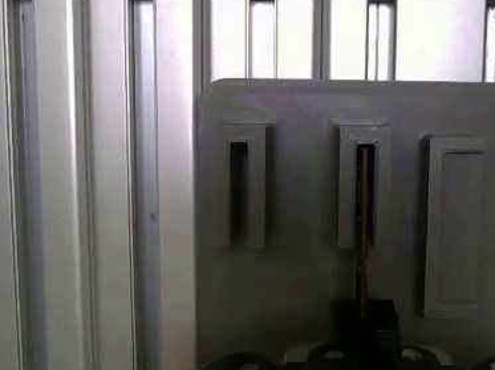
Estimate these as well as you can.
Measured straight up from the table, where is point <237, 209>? 20 millimetres
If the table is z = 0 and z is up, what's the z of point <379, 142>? 25 millimetres
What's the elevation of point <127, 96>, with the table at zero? 0 millimetres
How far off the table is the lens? 177 millimetres
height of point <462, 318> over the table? 16 millimetres
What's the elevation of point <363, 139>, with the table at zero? 25 millimetres
